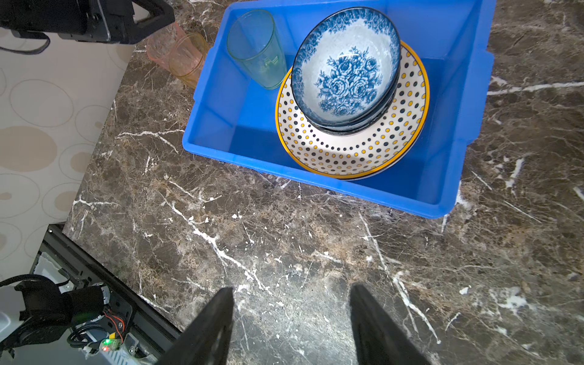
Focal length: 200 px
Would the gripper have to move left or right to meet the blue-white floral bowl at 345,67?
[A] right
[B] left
A

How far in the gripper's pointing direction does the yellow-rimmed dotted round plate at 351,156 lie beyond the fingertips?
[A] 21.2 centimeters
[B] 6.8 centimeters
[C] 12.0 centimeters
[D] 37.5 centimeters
A

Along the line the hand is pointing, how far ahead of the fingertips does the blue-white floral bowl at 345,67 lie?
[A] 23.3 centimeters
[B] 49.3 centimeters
A

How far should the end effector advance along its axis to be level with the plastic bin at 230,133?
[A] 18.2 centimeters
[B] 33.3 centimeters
B

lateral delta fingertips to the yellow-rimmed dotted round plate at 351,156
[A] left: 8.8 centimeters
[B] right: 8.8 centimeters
B

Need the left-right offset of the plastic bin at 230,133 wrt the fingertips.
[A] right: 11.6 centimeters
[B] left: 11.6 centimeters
B

